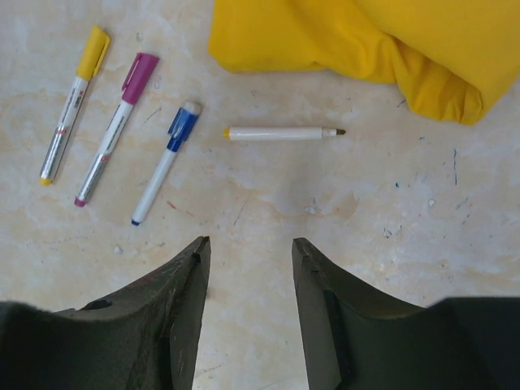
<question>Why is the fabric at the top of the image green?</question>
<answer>The fabric at the top of the image is yellow, not green.</answer>
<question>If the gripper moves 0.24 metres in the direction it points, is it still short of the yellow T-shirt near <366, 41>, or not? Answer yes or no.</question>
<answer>no</answer>
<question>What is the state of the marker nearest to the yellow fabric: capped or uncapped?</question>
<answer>Uncapped</answer>
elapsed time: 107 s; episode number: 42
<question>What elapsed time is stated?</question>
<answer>107 s</answer>
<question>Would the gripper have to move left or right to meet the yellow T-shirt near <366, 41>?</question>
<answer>right</answer>
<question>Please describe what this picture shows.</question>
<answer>The picture shows several markers and a piece of yellow fabric on a pale, stained surface, with two black gripper fingers at the lower edge.</answer>
